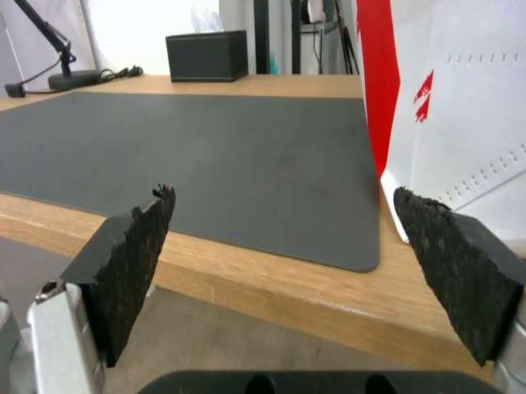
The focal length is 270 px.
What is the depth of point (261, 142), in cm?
36.2
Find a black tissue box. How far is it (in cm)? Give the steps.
Pixel: (207, 48)
Endpoints: (168, 59), (246, 55)
Size in pixels = √((246 − 168)² + (59 − 55)²) = 78 px
Physical size ≈ 22.9 cm
Depth = focal length × physical size ÷ size in pixels = 270 × 22.9 ÷ 78 = 79.3 cm
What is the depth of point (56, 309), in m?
0.07
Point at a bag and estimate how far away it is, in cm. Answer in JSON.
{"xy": [471, 110], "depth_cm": 16.0}
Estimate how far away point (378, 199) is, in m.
0.24
